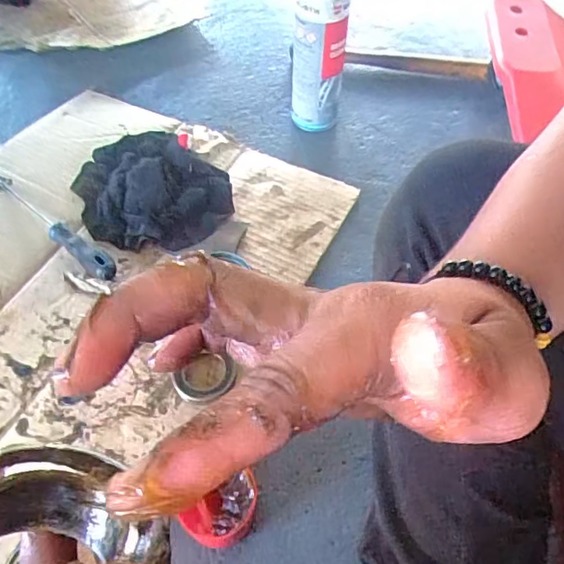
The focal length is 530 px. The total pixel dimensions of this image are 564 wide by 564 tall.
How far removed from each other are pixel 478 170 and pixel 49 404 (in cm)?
43.6

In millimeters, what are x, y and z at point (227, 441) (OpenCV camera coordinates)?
(-13, 38, 127)

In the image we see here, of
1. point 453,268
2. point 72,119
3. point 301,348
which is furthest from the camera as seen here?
point 72,119

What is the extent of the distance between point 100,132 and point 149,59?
0.527 feet

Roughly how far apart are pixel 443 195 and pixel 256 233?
269 mm

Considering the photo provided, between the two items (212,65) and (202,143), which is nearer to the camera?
(202,143)

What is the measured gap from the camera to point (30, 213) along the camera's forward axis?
0.641m

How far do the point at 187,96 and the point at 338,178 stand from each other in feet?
0.889

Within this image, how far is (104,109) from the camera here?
2.439ft

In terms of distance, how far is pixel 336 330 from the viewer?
0.152 m

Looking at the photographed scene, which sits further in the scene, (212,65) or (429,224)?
(212,65)

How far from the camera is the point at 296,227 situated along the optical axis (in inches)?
25.35

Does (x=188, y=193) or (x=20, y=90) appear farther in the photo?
(x=20, y=90)

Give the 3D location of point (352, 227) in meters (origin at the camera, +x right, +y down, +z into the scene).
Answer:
(0.085, -0.067, 0.648)

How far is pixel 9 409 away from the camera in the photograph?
1.675 ft

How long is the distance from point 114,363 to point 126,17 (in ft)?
2.985

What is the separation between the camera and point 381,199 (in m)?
0.681

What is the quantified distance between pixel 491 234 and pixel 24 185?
23.02 inches

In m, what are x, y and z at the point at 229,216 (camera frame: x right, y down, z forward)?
(-0.063, -0.078, 0.642)

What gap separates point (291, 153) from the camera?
2.382 ft

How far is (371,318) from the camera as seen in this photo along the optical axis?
155 mm

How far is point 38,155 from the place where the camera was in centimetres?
69.5

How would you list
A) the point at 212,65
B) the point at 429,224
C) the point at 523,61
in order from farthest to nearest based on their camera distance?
the point at 212,65 > the point at 523,61 > the point at 429,224
